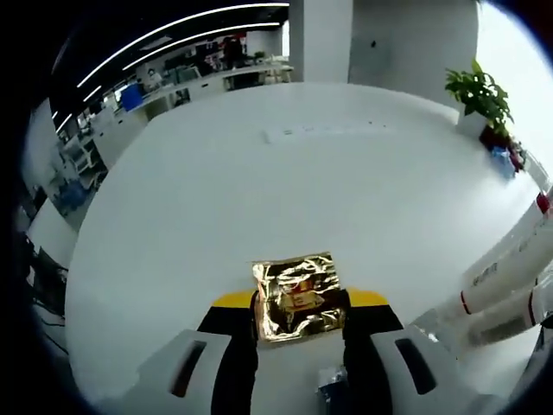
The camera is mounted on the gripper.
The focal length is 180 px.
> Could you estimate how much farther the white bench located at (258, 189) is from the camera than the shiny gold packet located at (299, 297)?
10.1 centimetres
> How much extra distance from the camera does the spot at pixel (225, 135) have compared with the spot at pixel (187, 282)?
18.2 centimetres
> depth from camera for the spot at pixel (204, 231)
17.4 centimetres
